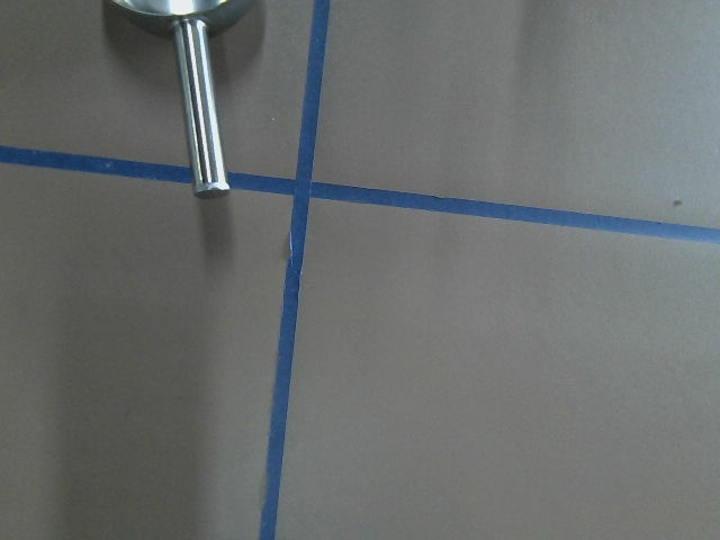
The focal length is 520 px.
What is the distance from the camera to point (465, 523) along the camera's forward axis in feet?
1.126

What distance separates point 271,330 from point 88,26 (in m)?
0.215

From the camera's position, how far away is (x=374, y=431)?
1.100 ft

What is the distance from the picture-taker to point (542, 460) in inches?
13.73

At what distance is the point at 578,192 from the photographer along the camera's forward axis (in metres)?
0.350

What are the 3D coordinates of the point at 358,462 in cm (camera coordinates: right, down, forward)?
(-0.2, 12.5, 33.4)

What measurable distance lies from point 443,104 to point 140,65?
19.0 cm

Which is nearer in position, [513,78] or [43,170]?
[43,170]

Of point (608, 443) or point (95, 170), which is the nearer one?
point (95, 170)

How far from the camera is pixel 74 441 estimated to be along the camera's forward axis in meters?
0.314

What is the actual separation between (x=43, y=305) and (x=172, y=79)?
0.516ft

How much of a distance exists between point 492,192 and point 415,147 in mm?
59

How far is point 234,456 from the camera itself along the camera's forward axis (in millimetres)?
326

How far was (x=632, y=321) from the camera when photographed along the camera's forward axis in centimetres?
35.5

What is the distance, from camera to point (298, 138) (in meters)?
0.328

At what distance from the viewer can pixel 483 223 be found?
1.123ft

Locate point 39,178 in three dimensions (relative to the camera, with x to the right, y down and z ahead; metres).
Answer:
(-0.192, -0.054, 0.310)

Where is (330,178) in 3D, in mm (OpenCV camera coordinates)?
(-20, -57, 330)

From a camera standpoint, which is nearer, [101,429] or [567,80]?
[101,429]

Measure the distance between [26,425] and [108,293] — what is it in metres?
0.093

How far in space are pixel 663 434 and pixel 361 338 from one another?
22.1 cm
